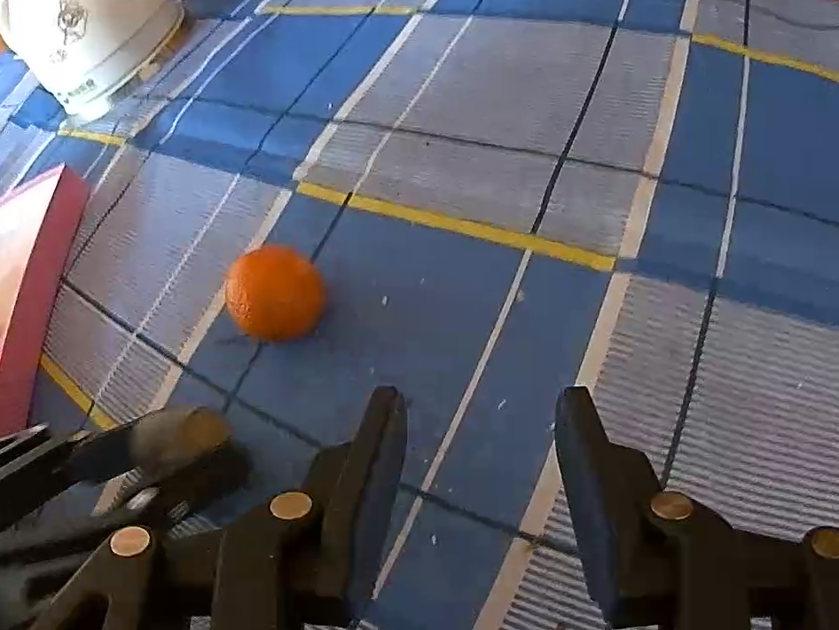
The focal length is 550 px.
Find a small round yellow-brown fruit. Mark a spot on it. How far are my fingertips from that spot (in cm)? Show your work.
Where the fingertips would meet: pixel (484, 407), depth ≈ 12.9 cm
Small round yellow-brown fruit: pixel (271, 287), depth ≈ 20.4 cm
Forward = object depth − fingertip depth = 20.4 − 12.9 = 7.5 cm
Right of the fingertips ≈ -8.3 cm
Down from the fingertips ≈ -2.5 cm
Straight-line distance = √(forward² + right² + down²) = √(7.5² + (-8.3)² + (-2.5)²) = 11.5 cm
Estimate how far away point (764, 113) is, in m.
0.238
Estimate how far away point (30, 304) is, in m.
0.241
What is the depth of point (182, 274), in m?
0.255
